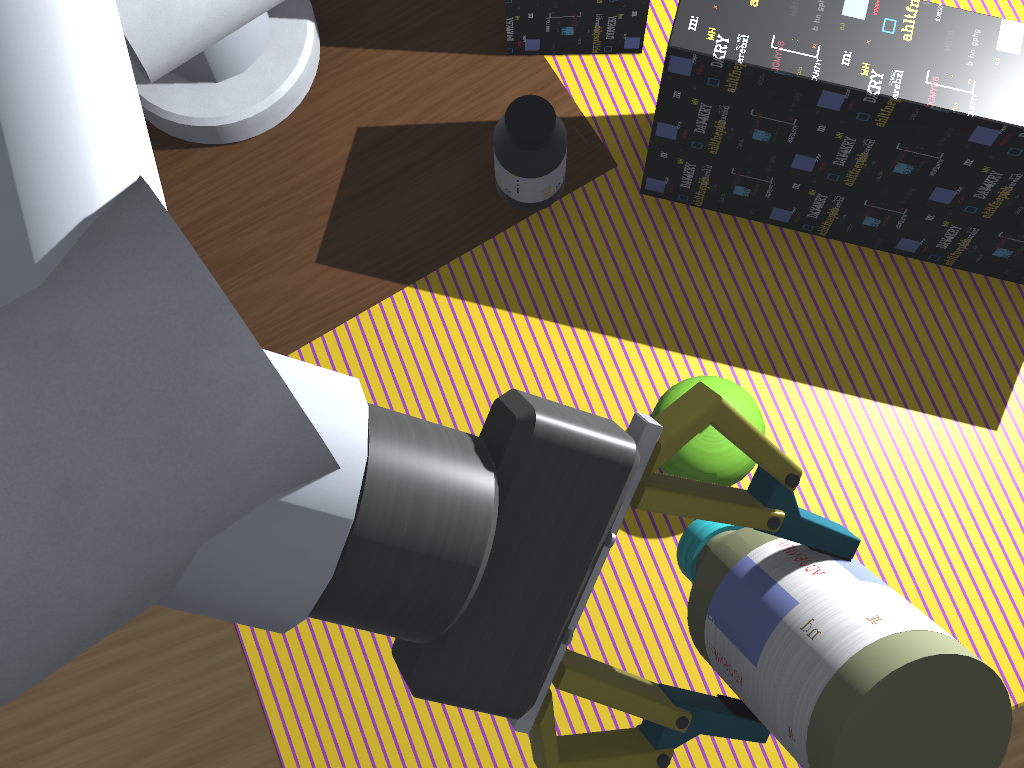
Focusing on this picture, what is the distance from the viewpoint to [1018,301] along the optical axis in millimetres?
939

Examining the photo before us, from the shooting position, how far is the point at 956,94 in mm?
761

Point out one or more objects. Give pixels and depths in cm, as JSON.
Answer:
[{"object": "bottle", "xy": [837, 657], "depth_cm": 45.0}]

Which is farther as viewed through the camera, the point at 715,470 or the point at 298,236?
the point at 298,236

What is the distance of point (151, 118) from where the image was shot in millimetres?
958

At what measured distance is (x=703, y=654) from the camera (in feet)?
1.723

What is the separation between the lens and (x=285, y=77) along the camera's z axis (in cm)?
94.5

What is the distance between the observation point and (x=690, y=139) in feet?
2.842

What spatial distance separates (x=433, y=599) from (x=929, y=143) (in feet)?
1.584

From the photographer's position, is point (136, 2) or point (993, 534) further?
point (993, 534)

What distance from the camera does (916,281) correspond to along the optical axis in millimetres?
943

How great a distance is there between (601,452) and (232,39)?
21.61 inches

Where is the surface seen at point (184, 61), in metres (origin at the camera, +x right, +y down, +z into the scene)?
(-0.192, -0.189, 0.879)

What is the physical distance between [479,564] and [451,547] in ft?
0.033

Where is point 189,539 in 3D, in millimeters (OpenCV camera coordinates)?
(-82, 40, 385)

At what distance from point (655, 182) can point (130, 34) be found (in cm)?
32.5

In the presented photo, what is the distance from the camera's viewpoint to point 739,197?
92.6cm

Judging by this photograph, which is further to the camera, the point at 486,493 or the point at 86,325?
the point at 486,493
